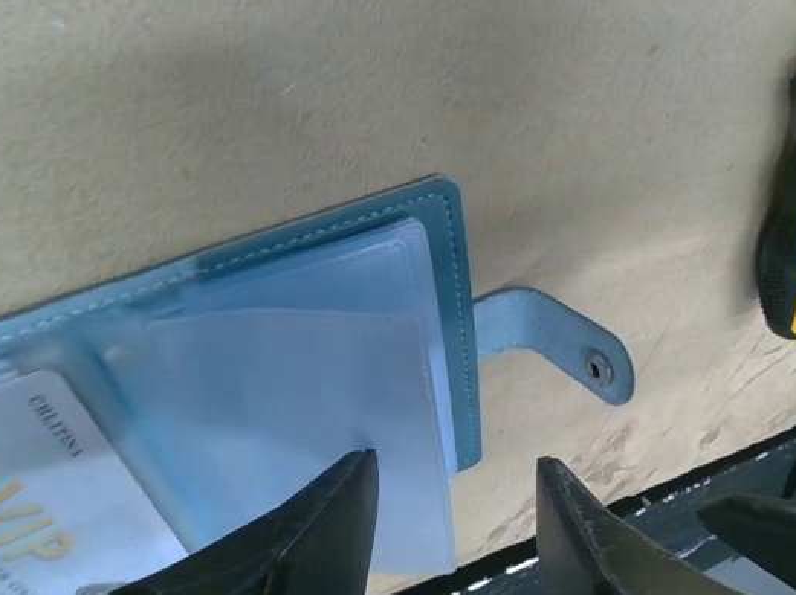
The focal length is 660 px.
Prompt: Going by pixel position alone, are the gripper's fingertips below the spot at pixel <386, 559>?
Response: no

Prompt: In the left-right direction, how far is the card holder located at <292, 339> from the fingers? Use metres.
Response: left by 0.03

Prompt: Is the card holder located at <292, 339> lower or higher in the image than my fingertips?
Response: higher

